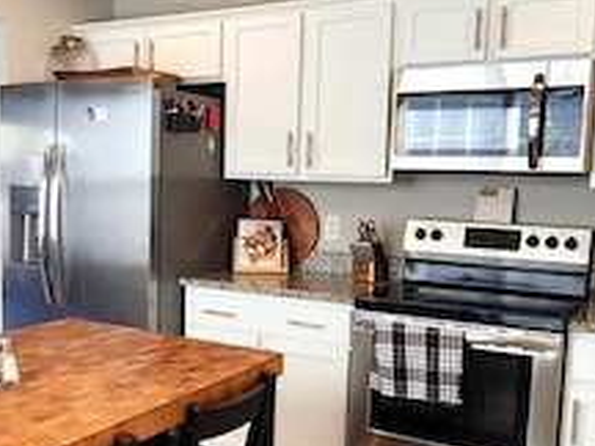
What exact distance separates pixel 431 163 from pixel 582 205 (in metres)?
0.65

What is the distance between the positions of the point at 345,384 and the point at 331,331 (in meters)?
0.22

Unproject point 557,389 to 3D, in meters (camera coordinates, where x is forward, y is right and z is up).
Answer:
(2.58, 0.88, -0.57)

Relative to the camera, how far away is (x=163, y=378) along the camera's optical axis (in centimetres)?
180

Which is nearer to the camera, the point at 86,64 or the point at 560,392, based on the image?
the point at 560,392

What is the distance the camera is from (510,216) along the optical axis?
3.26m

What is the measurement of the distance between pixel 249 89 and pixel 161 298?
105 cm

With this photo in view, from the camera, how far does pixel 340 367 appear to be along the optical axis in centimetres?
304

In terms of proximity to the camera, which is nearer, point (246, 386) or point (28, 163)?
point (246, 386)

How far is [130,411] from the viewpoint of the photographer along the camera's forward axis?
154 centimetres

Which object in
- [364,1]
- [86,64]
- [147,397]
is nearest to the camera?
[147,397]

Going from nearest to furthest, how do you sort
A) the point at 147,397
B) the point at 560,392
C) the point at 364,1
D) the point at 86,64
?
1. the point at 147,397
2. the point at 560,392
3. the point at 364,1
4. the point at 86,64

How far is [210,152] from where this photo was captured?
3568 millimetres

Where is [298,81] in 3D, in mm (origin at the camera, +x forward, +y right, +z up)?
(3386, -6, 627)

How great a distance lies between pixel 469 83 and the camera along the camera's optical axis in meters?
3.02

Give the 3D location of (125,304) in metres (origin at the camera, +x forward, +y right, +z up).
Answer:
(3.31, -0.79, -0.37)

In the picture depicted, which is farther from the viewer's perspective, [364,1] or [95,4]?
[95,4]

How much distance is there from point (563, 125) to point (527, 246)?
0.52 m

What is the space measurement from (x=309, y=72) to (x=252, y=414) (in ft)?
6.46

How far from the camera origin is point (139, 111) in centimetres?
322

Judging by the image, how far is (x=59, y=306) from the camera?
347 cm

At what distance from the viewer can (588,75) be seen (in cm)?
282

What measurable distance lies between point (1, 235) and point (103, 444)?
249cm
